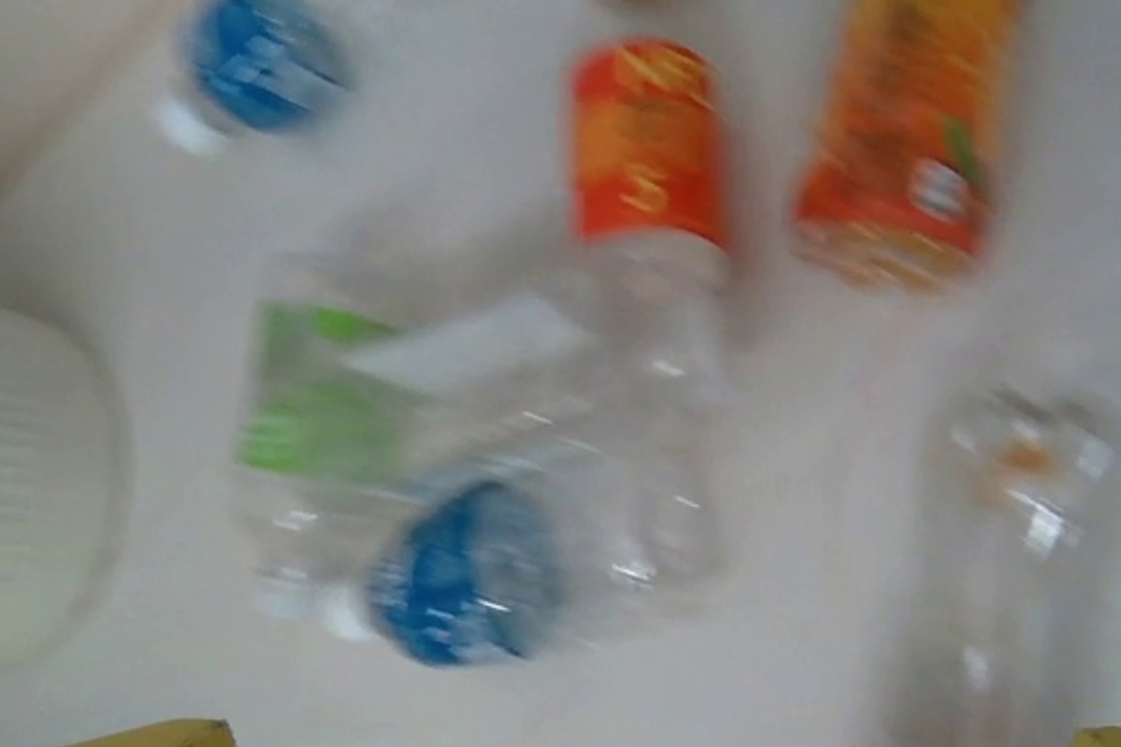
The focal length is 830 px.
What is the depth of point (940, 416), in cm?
29.4
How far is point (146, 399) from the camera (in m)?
0.479
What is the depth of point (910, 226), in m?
0.247
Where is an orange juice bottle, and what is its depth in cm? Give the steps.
Pixel: (896, 190)
Edges: (825, 107), (999, 132)
Size in the image = √((999 - 825)² + (132 - 107)²) = 176 px
Physical size ≈ 5.4 cm
Distance from the camera = focal length · physical size / size in the image = 830 · 5.4 / 176 = 25.5 cm
